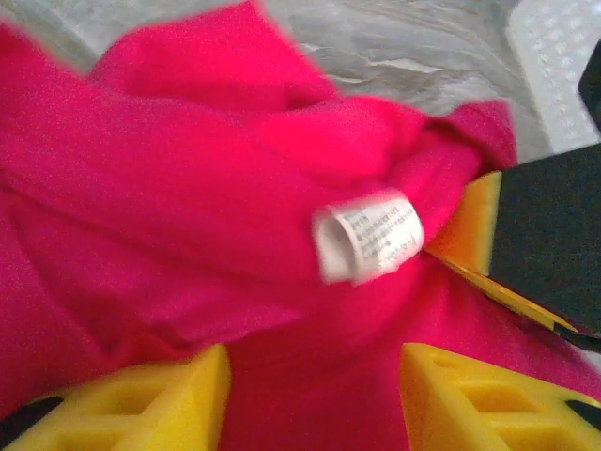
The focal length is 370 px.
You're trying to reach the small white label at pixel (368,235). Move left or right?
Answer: Right, I think.
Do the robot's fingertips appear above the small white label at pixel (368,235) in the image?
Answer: No.
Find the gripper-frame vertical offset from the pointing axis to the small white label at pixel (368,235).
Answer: It's 1.2 inches up.
